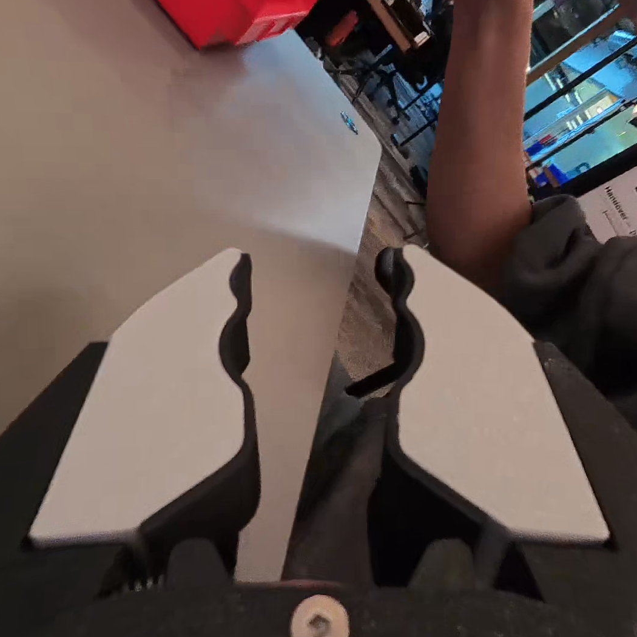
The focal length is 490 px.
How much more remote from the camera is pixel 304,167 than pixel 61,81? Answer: ~0.192m.
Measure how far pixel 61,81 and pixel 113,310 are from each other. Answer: ~0.131m.
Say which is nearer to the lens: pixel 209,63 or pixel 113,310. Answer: Pixel 113,310.
